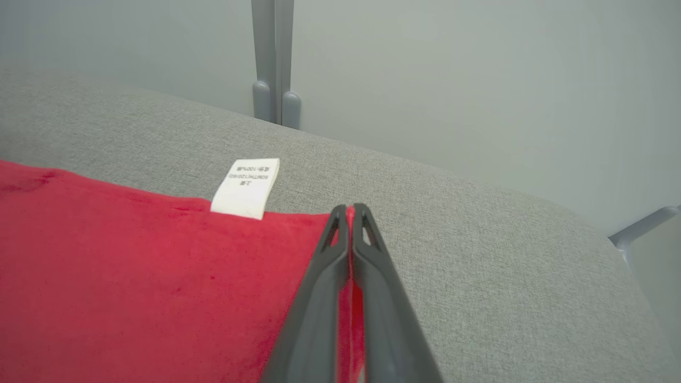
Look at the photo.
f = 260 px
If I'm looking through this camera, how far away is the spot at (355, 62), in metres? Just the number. 0.482
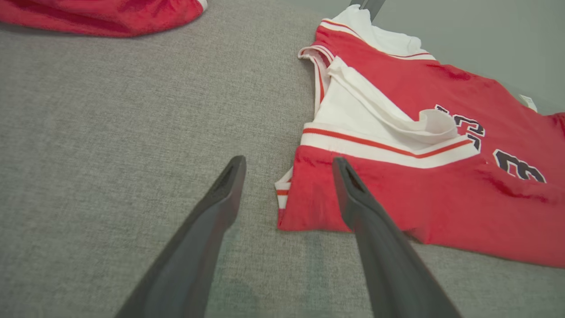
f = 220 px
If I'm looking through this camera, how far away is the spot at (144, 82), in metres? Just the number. 0.152
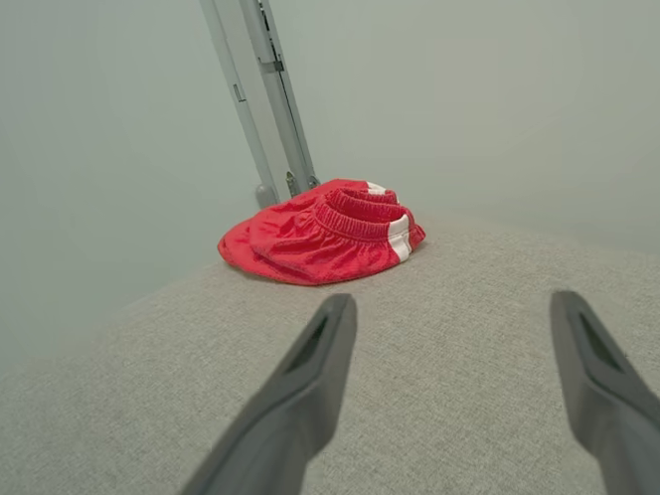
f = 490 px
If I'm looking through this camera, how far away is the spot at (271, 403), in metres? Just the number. 0.081
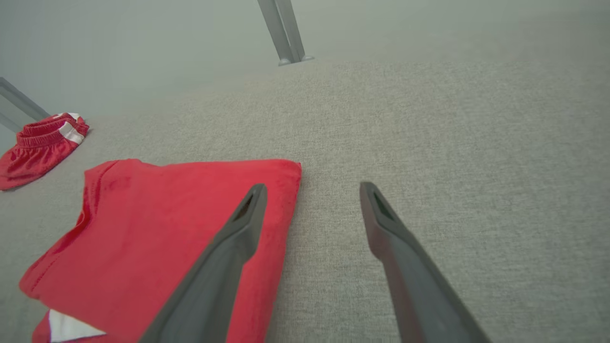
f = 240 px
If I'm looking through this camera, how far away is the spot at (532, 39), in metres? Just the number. 0.253
